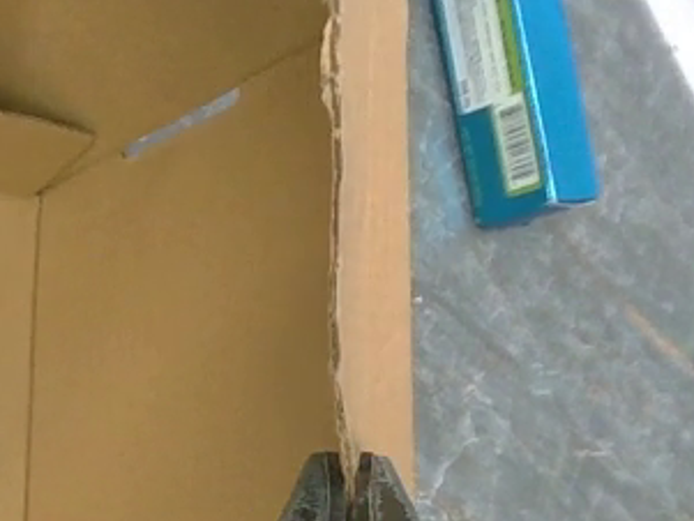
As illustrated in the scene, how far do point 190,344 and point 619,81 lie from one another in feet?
1.311

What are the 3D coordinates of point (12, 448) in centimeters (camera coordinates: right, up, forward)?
(-11.4, -6.4, 30.3)

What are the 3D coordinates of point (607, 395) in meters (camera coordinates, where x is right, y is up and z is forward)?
(0.147, -0.076, 0.499)

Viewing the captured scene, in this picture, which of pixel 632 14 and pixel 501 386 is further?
pixel 632 14

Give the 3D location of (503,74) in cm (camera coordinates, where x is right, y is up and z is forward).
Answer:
(7.5, 8.7, 43.9)

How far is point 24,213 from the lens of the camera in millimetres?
324

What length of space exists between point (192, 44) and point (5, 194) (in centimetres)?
12.0

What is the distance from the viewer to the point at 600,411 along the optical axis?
0.493 metres

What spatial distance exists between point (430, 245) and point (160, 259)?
0.653 ft

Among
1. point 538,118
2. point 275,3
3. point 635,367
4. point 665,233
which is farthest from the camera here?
point 665,233

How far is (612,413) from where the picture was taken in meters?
0.499

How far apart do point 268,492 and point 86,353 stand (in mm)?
100

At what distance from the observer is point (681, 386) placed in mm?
544

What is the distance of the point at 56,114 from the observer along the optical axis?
0.280m

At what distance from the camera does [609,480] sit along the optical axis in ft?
1.600

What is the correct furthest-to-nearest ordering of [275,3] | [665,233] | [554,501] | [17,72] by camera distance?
1. [665,233]
2. [554,501]
3. [17,72]
4. [275,3]

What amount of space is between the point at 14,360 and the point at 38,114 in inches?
3.42

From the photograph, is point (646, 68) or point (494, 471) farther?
point (646, 68)

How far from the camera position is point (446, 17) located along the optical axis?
461 millimetres

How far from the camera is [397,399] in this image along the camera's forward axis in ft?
0.556

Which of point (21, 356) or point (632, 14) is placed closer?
point (21, 356)

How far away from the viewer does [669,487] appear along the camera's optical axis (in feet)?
1.701

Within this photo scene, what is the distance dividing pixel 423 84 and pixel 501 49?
0.139ft
